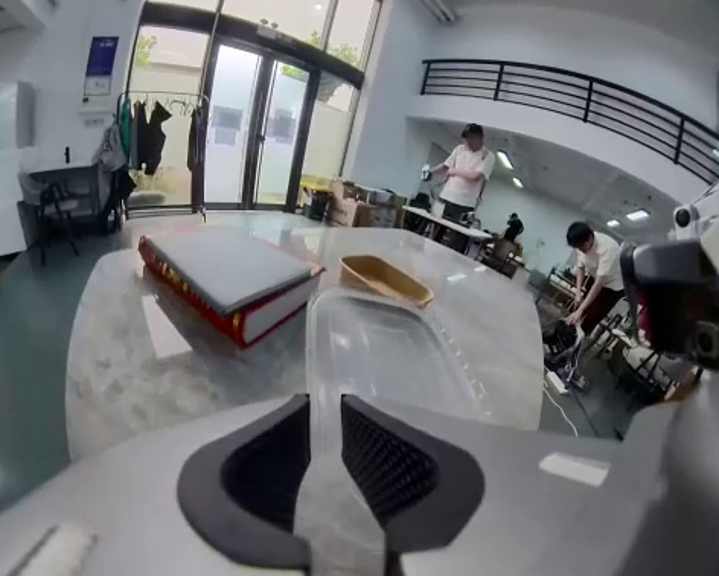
Is the gap between the camera and point (x=497, y=112) smaller than 5 m? Yes or no? Answer: yes
Is the gap between the camera and point (x=267, y=310) smaller than 0.54 m? Yes or no? Answer: yes
Is the gap between the camera and point (x=488, y=195) smaller than 20 m? Yes or no? Answer: yes
Is the gap between the camera and point (x=180, y=160) smaller than 3.5 m? Yes or no? Answer: yes
Is the gap between the camera and point (x=137, y=264) smaller than 0.14 m? Yes or no? Answer: no
